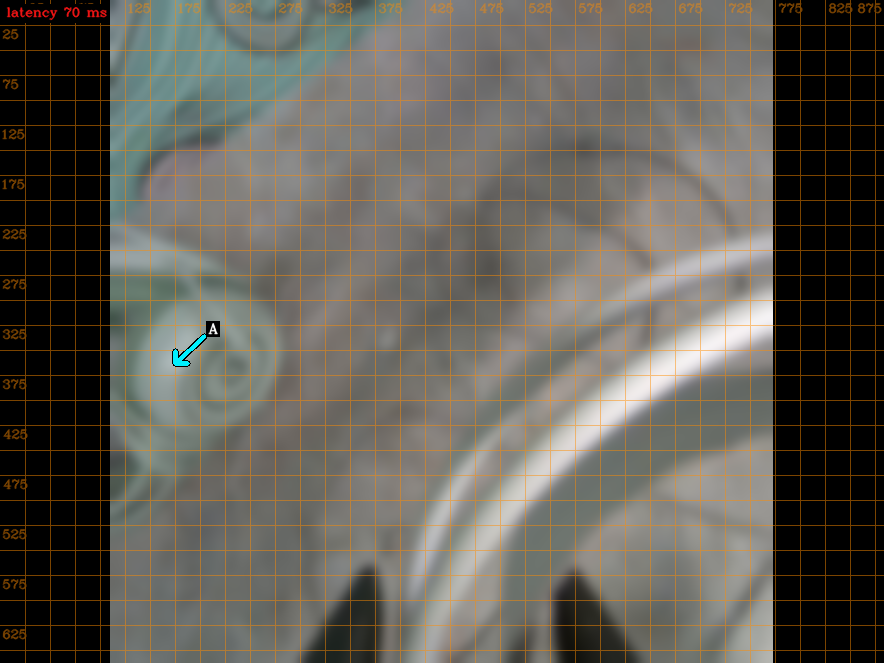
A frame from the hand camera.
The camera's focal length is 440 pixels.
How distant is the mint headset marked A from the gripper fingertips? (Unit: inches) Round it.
10 in.

